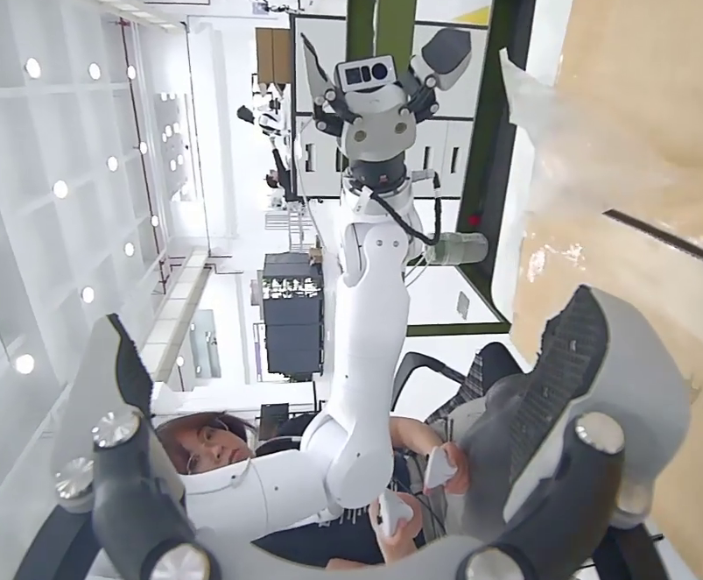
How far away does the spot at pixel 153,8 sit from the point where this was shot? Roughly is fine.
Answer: 559 centimeters
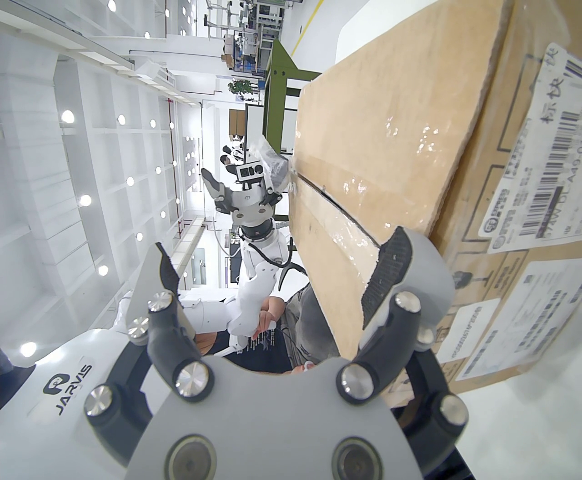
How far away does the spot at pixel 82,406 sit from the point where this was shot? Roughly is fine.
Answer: 25 centimeters
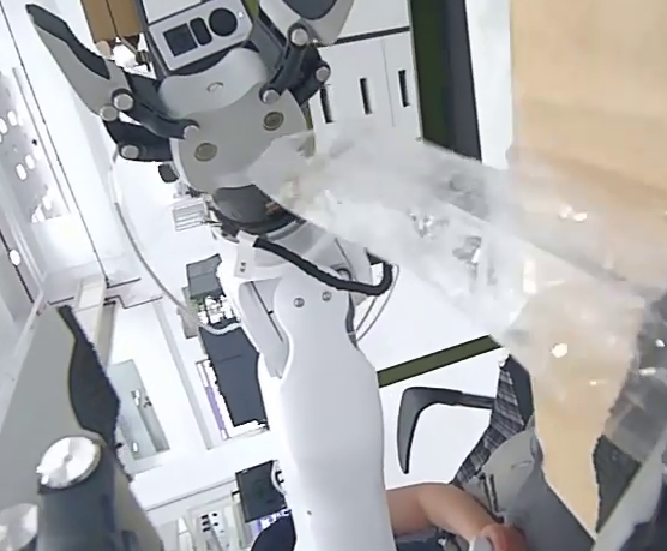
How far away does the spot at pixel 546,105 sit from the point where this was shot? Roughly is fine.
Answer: 13 centimeters
